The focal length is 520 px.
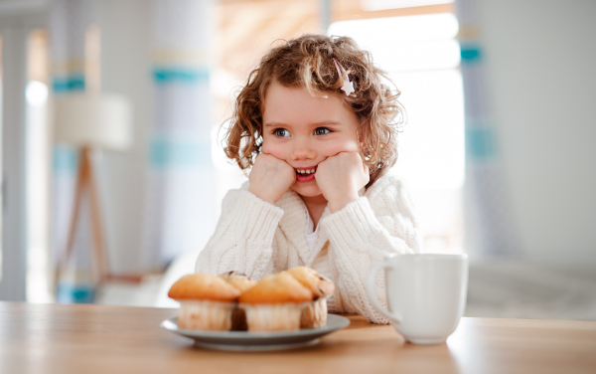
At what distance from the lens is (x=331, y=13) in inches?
133

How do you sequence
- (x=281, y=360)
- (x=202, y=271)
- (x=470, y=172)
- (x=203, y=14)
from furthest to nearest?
(x=203, y=14) > (x=470, y=172) > (x=202, y=271) > (x=281, y=360)

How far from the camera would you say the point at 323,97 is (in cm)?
110

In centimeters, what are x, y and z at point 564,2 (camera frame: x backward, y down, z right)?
(-301, -106, 153)

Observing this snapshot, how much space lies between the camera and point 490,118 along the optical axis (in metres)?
2.97

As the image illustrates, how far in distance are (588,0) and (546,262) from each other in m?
1.52

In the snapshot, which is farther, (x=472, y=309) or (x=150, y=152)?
(x=150, y=152)

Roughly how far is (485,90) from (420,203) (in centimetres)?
75

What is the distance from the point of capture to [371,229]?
93cm

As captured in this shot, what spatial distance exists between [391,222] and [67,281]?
10.6 ft

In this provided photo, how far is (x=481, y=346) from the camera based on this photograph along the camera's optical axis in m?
0.60

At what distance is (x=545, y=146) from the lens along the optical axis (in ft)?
9.89

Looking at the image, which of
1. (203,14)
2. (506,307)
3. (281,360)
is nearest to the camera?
(281,360)

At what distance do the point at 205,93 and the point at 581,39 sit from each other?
7.55 ft

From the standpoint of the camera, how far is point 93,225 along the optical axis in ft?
10.7

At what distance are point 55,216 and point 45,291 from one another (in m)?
0.76

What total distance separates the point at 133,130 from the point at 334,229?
10.2ft

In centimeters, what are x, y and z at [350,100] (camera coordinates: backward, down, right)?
(-114, -19, 11)

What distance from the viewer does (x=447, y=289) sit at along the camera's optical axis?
2.04 ft

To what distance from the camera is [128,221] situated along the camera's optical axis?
378cm

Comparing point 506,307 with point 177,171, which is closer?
point 506,307

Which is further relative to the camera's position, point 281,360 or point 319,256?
point 319,256

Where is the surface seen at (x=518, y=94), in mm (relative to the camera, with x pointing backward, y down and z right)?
(-3045, -534, 1278)
